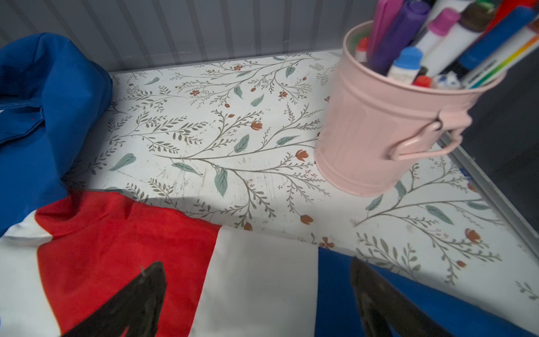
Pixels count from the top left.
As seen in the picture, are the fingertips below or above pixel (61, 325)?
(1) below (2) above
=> 2
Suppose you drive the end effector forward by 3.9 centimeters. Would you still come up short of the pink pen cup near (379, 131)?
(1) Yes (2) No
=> 1
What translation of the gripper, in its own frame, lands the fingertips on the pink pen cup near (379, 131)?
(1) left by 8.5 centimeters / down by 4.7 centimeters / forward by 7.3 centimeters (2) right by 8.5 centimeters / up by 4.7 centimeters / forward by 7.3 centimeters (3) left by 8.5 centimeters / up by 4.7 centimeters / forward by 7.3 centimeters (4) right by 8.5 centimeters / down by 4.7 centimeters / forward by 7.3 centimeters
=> 2
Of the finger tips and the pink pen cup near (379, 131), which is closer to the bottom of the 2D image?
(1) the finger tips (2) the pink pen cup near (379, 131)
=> 1
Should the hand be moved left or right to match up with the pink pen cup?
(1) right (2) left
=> 1
